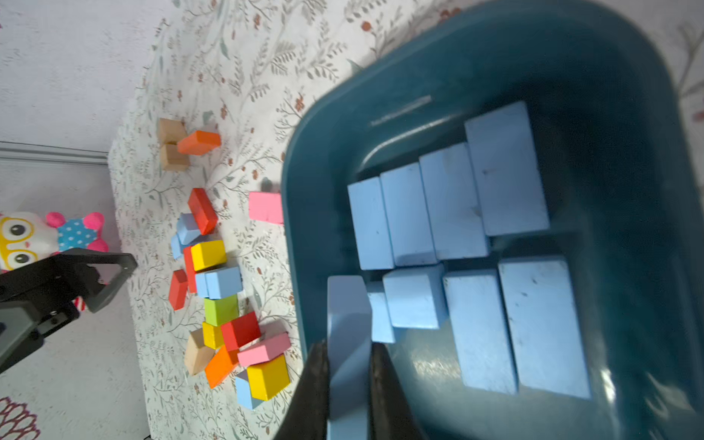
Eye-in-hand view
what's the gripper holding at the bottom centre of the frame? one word Block
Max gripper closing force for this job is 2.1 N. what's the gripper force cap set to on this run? 2.1 N
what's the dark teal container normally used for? Holding or storing items
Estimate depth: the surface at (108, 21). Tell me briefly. The estimated depth of the surface at (108, 21) from the camera is 42.9 cm.
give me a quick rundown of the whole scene A gripper is holding a light blue block over a dark teal bin that already has several light blue blocks in it. To the left, more blocks in red, orange, yellow, green, pink, blue and plain wood colours are scattered on a white cloth with a floral print. A second black gripper and a colourful plush-looking toy are at the left edge.
